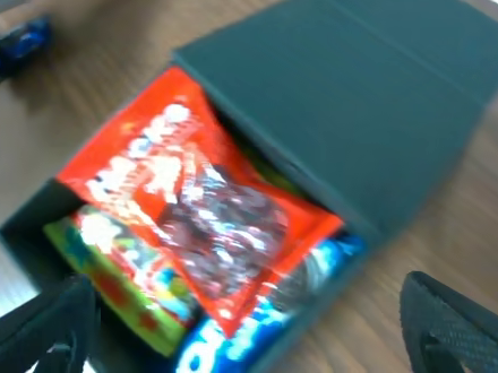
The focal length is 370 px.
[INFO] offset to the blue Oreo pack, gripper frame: Left: 20 mm, down: 151 mm and forward: 104 mm.
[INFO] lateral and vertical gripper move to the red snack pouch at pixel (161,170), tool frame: Left: 56 mm and down: 34 mm.
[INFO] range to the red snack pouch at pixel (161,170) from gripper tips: 168 mm.
